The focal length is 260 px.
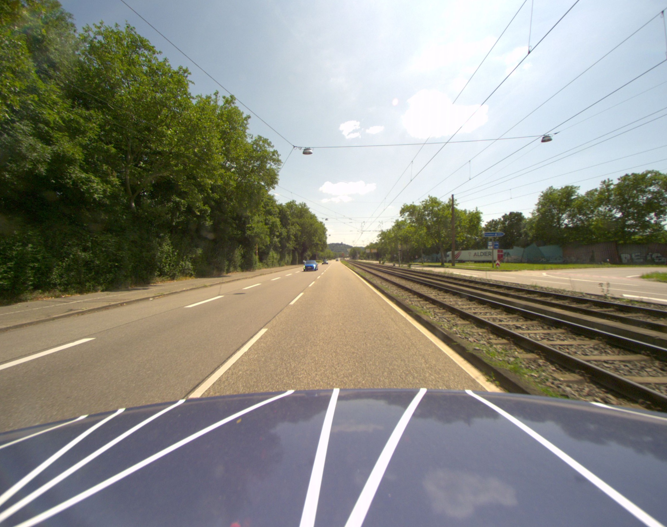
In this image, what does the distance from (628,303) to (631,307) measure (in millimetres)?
263

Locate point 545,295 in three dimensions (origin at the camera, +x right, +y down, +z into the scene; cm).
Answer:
(780, 116, 932)

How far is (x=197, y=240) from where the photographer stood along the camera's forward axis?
2286 cm

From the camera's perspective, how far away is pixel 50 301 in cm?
1105

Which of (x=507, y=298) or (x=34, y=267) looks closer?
(x=507, y=298)

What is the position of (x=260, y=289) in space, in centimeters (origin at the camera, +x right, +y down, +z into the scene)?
(-426, 152, 1514)

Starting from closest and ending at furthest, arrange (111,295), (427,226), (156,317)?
(156,317) → (111,295) → (427,226)

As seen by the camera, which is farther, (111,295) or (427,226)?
(427,226)

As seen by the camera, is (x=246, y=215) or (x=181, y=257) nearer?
(x=181, y=257)

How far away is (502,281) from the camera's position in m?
15.8

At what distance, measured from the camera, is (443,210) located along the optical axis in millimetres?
45705

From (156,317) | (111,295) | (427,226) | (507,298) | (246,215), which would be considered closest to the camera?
(156,317)

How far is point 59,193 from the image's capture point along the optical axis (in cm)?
1388

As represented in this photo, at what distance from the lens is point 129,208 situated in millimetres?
17661

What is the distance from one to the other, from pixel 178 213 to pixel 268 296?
1287 cm

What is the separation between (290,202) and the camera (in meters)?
71.9

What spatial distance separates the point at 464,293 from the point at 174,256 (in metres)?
19.5

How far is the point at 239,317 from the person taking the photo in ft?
26.0

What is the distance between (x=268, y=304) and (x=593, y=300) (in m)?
11.3

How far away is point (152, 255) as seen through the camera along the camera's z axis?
56.0 ft

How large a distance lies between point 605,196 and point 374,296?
64.9 metres

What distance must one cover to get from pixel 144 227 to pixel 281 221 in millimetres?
41308

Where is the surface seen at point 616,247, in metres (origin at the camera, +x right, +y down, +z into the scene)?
(56.03, -3.16, 50.08)
